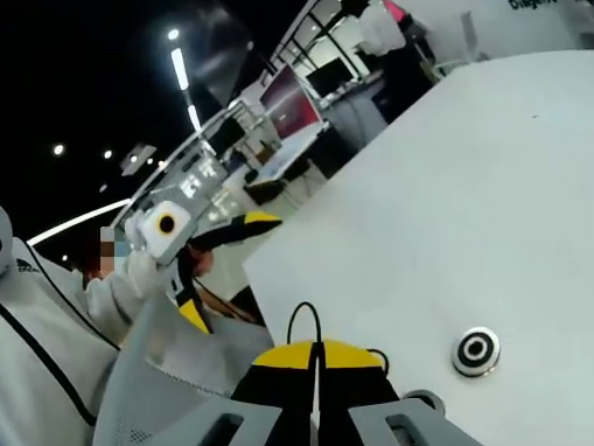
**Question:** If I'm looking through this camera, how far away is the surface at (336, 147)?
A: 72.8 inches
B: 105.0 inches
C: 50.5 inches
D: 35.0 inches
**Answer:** B

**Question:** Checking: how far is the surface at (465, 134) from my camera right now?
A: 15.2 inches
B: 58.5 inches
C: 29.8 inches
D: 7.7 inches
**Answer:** A

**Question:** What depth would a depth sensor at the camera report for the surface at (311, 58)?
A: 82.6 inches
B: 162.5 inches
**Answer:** B

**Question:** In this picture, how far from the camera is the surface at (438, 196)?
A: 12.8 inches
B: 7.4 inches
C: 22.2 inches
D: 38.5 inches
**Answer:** A

